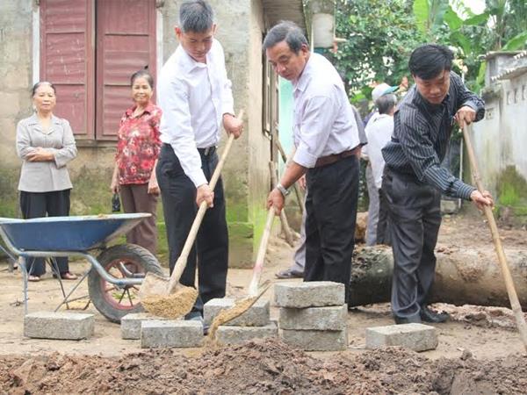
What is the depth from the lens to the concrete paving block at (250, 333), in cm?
446.5
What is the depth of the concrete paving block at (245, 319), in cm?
457.0
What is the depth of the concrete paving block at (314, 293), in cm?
456.6
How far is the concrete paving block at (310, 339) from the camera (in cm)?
462.5
